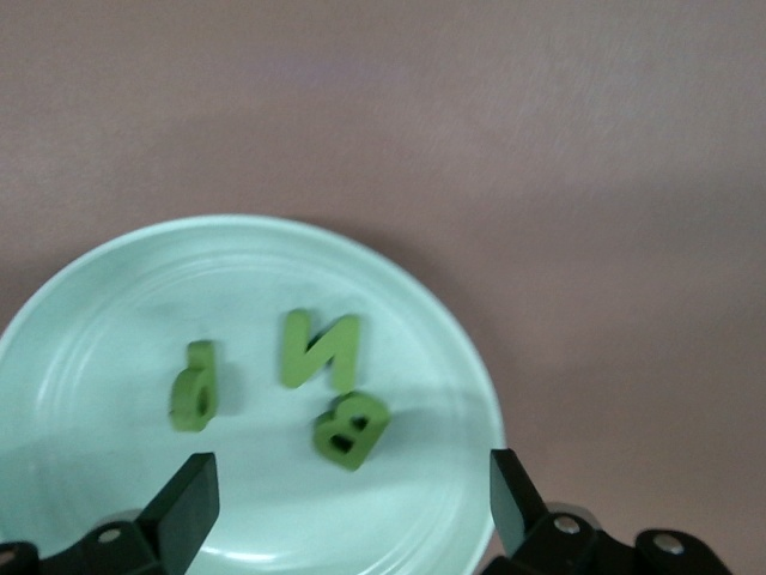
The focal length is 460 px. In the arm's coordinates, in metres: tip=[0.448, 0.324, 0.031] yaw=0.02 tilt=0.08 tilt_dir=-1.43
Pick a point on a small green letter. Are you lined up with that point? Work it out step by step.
Small green letter: at (347, 431)
Going straight down, the gripper lands at: (357, 423)
Error right in the picture ≈ -0.004 m
Error up in the picture ≈ -0.003 m
Picture right, in the arm's axes = (cos(yaw), sin(yaw)) = (cos(0.02), sin(0.02)) = (1.000, 0.020)
Picture up, in the arm's axes = (-sin(yaw), cos(yaw)) = (-0.020, 1.000)
Move = error right × picture right + error up × picture up = -0.004 × (1.000, 0.020) + (-0.003) × (-0.020, 1.000) = (-0.004, -0.003) m
Target = tip + move = (0.448, 0.324) + (-0.004, -0.003) = (0.444, 0.321) m
Length of the move = √((-0.004)² + (-0.003)²) = 0.005 m
Lined up (within 0.02 m)? 0.005 < 0.02, so yes
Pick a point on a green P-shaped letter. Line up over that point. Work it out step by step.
Green P-shaped letter: at (195, 394)
Going straight down, the gripper lands at: (357, 423)
Error right in the picture ≈ -0.060 m
Error up in the picture ≈ 0.019 m
Picture right, in the arm's axes = (cos(yaw), sin(yaw)) = (cos(0.02), sin(0.02)) = (1.000, 0.020)
Picture up, in the arm's axes = (-sin(yaw), cos(yaw)) = (-0.020, 1.000)
Move = error right × picture right + error up × picture up = -0.060 × (1.000, 0.020) + 0.019 × (-0.020, 1.000) = (-0.060, 0.018) m
Target = tip + move = (0.448, 0.324) + (-0.060, 0.018) = (0.388, 0.342) m
Length of the move = √((-0.060)² + 0.018²) = 0.063 m
Lined up before moving (within 0.02 m)? 0.063 ≥ 0.02, so no
